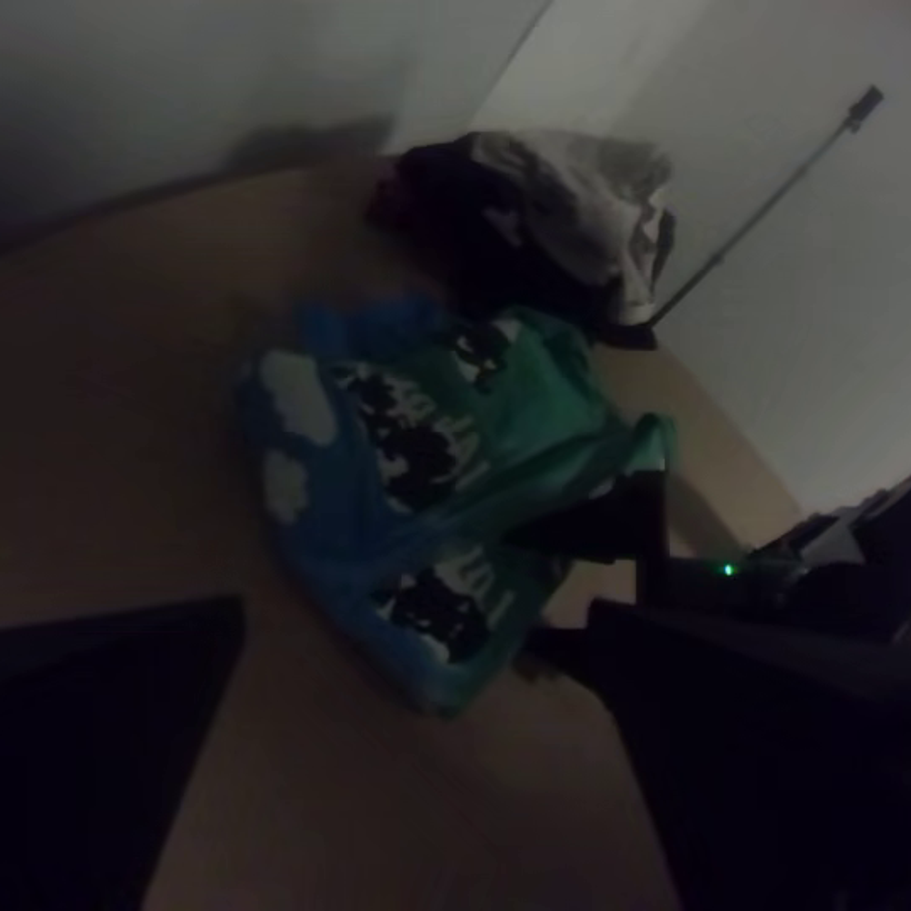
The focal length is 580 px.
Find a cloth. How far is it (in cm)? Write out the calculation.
Position in the image: (434, 429)
Opposite edges: (302, 323), (558, 580)
Size in pixels = √((558 − 302)² + (580 − 323)²) = 363 px
True size ≈ 24.3 cm
Depth = focal length × true size / size in pixels = 580 × 24.3 / 363 = 38.8 cm
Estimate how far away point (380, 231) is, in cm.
56.9
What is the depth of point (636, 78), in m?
1.361
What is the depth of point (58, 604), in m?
0.257
